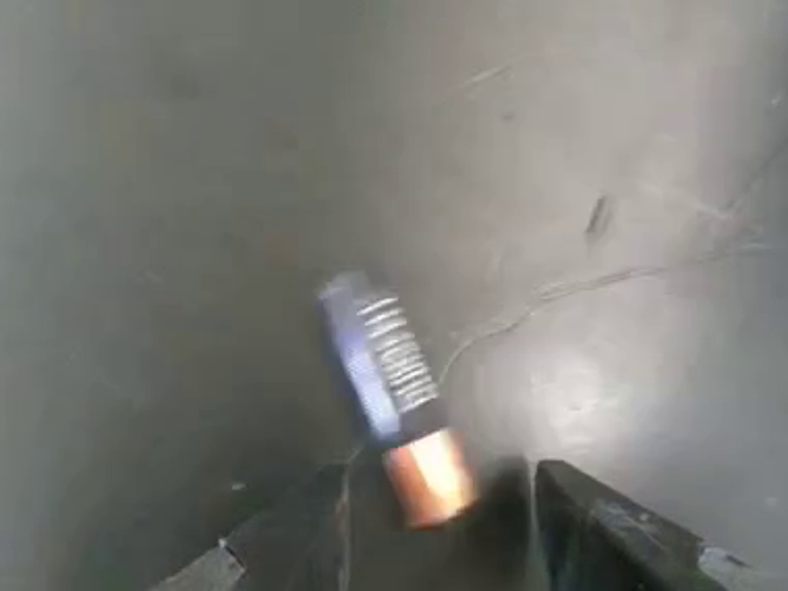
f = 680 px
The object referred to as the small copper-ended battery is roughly 4 cm long.
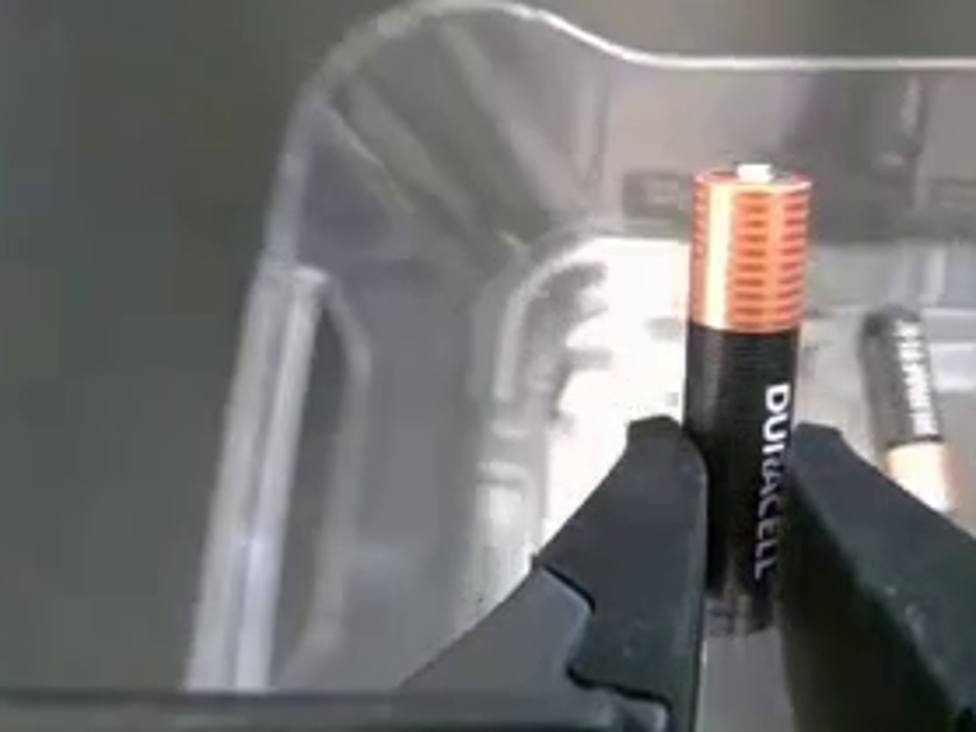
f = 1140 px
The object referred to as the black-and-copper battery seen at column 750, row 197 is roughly 4 cm long.
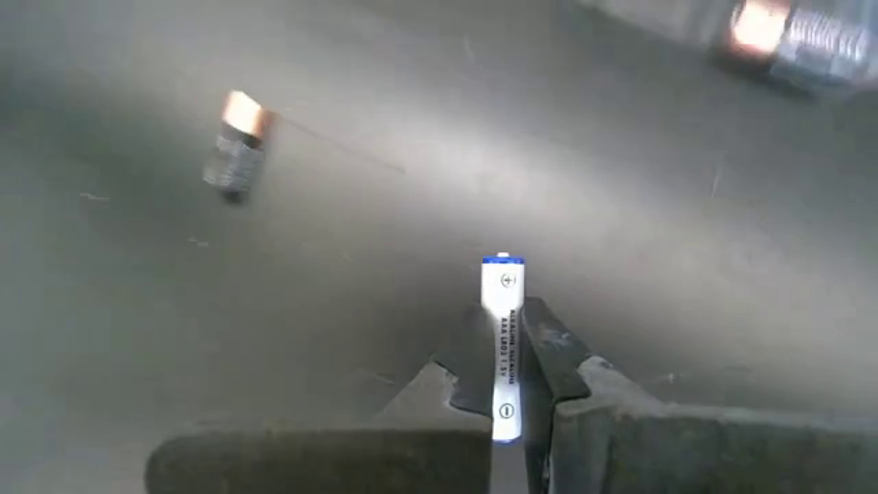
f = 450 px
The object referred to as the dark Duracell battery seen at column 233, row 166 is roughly 4 cm long.
